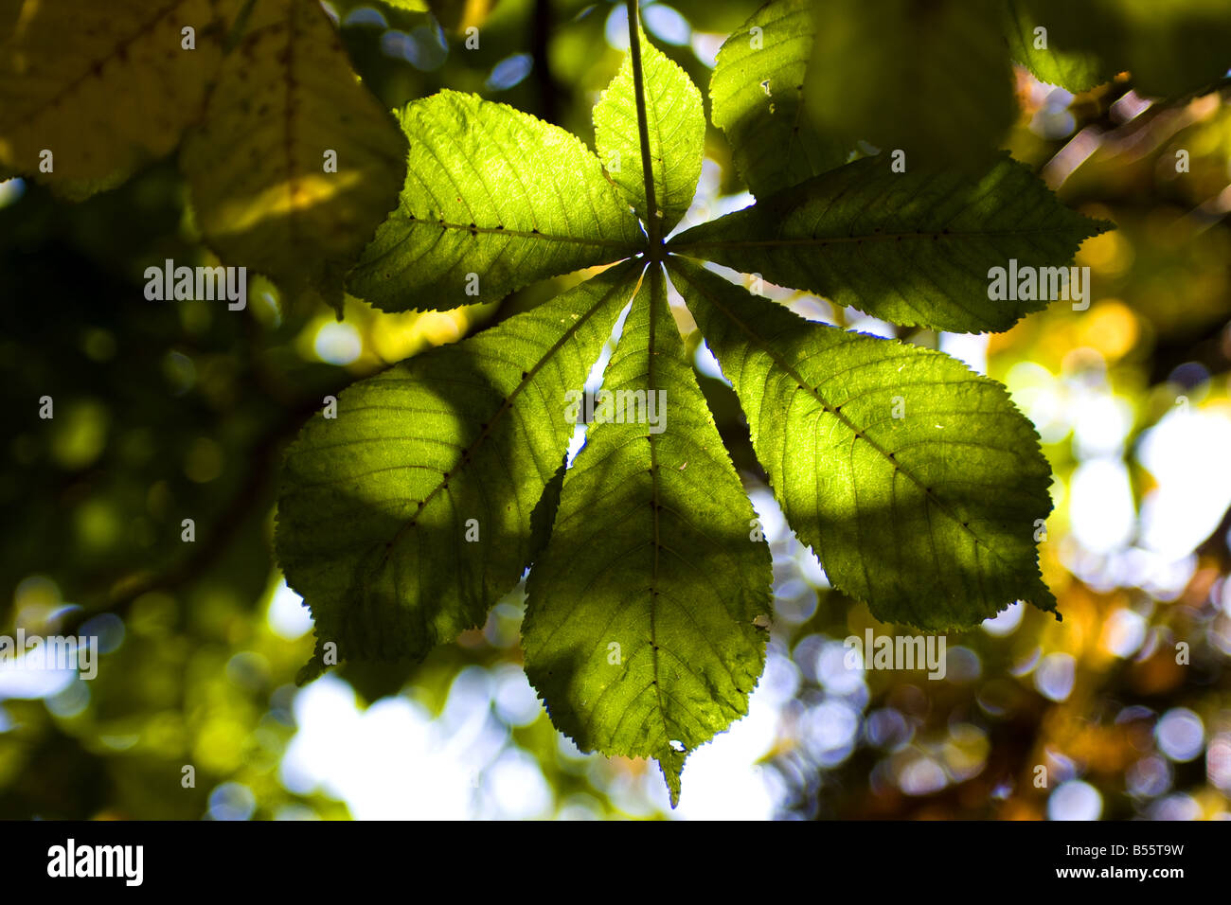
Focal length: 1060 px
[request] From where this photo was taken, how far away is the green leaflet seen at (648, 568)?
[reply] 0.347 metres
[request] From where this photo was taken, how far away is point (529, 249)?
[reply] 0.362 metres
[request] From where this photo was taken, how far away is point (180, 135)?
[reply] 0.292 metres
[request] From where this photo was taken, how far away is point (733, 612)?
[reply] 0.344 metres
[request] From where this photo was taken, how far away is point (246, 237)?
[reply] 0.275 metres
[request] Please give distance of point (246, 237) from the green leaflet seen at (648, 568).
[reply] 0.160 metres
